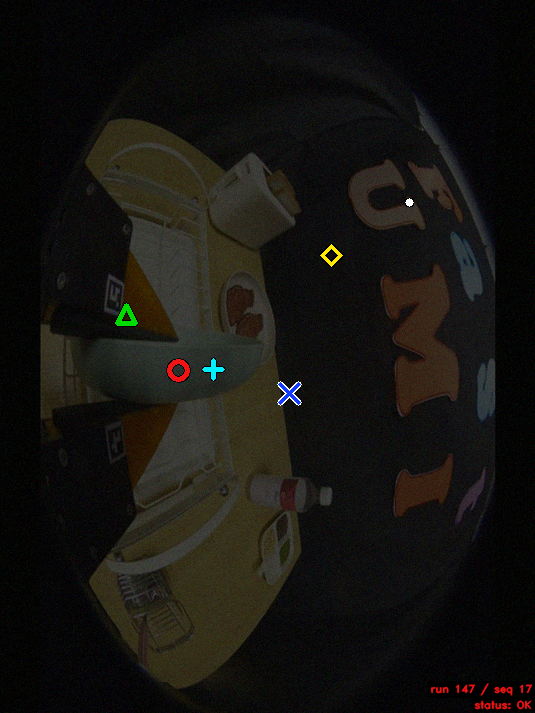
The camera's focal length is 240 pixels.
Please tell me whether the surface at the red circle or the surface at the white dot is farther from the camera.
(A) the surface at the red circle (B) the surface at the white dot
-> B
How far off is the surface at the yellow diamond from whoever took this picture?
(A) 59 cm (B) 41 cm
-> A
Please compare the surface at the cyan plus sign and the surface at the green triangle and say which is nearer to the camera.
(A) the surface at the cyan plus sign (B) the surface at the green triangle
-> B
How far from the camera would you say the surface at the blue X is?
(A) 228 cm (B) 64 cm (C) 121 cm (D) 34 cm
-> B
